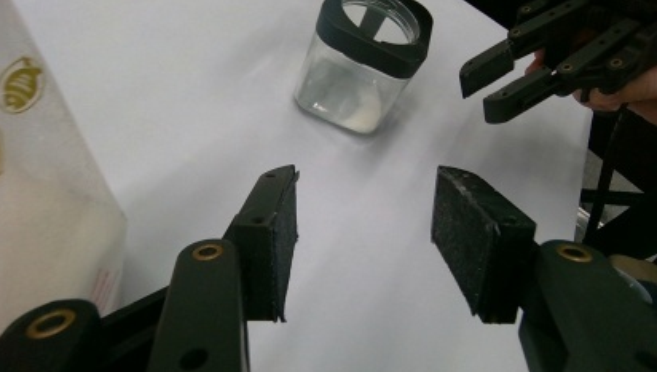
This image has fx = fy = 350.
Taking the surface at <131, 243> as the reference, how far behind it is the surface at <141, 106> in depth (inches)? around 1.7 inches
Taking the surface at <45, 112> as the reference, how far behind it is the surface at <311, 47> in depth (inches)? around 5.2 inches
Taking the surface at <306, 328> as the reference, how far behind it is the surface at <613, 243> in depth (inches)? around 9.9 inches
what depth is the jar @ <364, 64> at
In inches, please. around 8.6 inches
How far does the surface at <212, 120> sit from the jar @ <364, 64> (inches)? around 4.4 inches
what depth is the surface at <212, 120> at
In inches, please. around 9.7 inches
